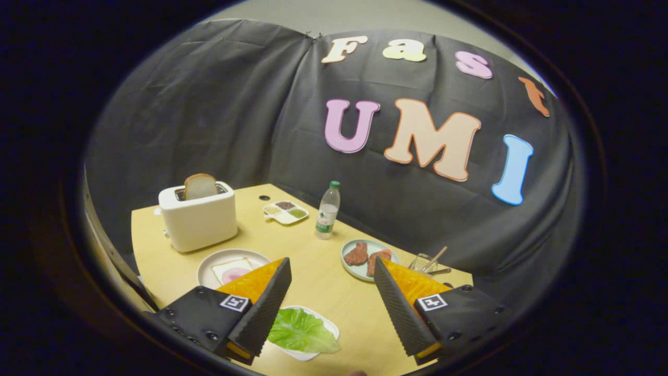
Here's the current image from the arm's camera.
Q1. quick check: the white plate at column 209, row 262 or the table at column 319, row 277 closer to cam?
A1. The white plate.

Q2. what depth is the spot at column 356, row 312 at
A2. About 32.2 cm.

Q3. At what distance from the camera does the white toaster at column 198, row 219 appear?
A3. About 31.3 cm.

Q4. How far back from the lens is the spot at column 448, row 129?
A4. About 50.6 cm.

